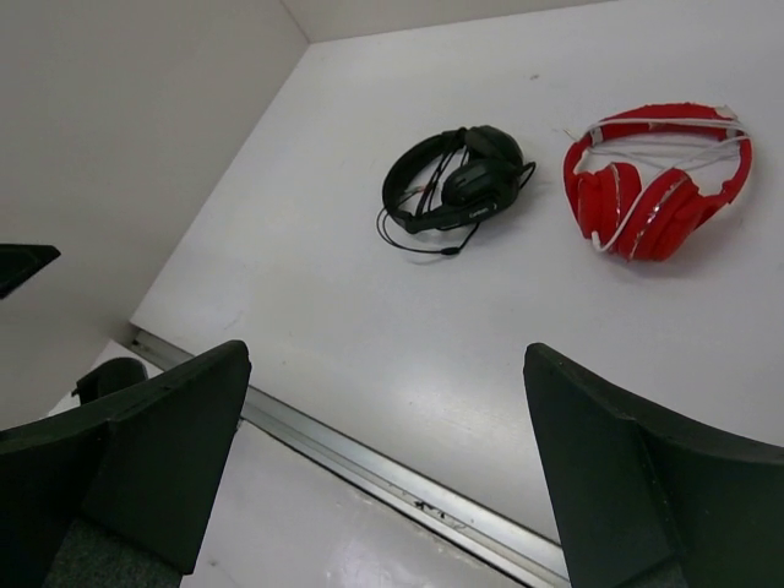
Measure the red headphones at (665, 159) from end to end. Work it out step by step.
Real span ≈ 19.8 cm
Opposite edges: (583, 233), (724, 108)
Span in pixels = sqrt((724 - 583)^2 + (233 - 108)^2) = 188 px
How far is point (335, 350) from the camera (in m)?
0.613
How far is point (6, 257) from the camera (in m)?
0.404
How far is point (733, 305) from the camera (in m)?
0.427
